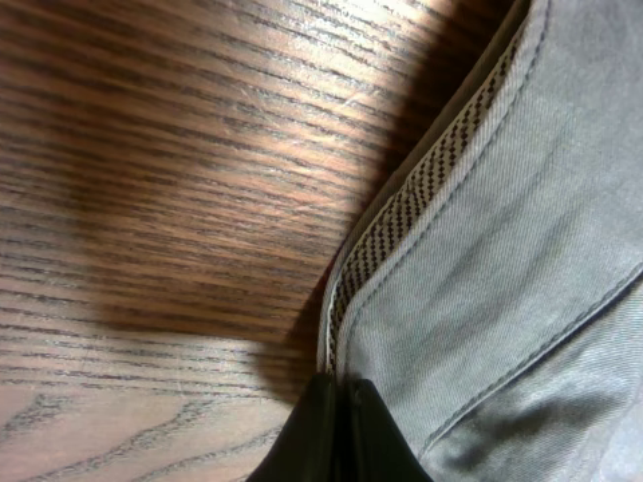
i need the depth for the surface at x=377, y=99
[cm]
roughly 9 centimetres
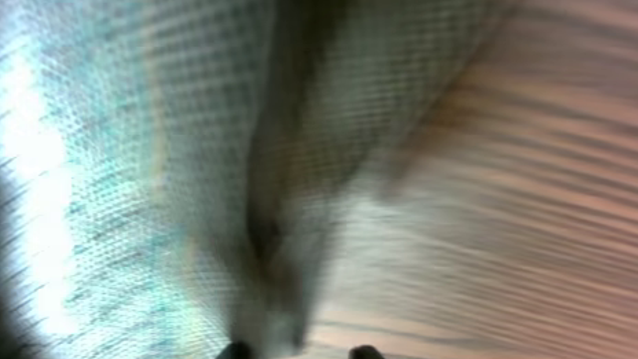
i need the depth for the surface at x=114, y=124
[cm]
roughly 11 centimetres
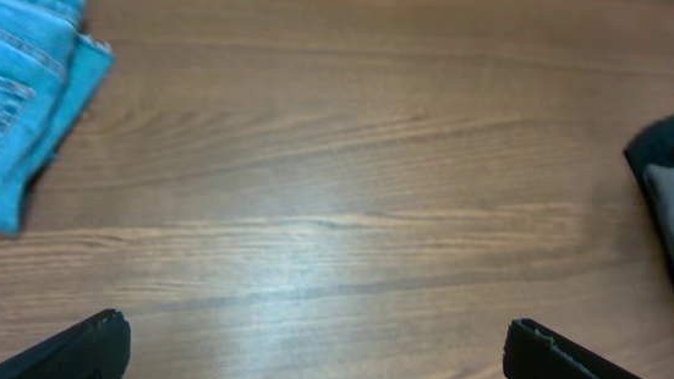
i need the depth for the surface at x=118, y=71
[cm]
roughly 41 centimetres
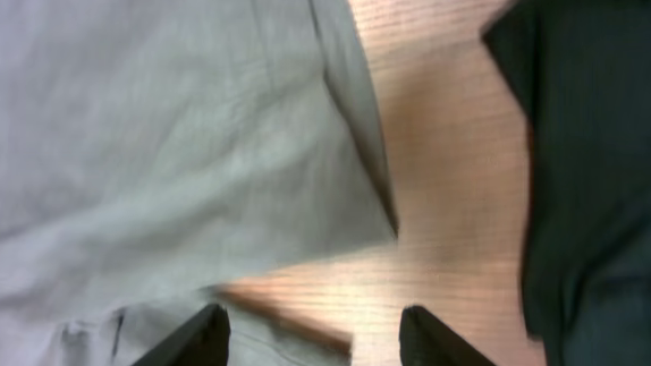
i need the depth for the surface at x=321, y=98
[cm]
roughly 19 centimetres
